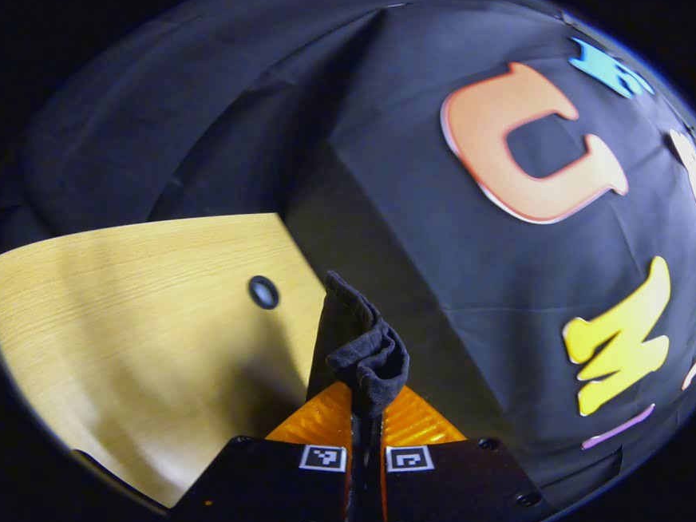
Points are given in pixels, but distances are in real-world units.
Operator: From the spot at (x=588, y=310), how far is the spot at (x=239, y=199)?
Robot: About 0.734m.
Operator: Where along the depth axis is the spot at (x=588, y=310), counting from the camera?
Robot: About 0.286m.
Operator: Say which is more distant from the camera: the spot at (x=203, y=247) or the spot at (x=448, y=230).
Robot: The spot at (x=448, y=230).
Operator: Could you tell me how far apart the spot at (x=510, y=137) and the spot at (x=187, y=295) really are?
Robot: About 0.505m.
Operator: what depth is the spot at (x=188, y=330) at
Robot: About 0.221m.
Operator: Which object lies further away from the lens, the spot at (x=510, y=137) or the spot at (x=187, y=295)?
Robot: The spot at (x=510, y=137).
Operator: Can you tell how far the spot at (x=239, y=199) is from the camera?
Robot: About 0.512m.
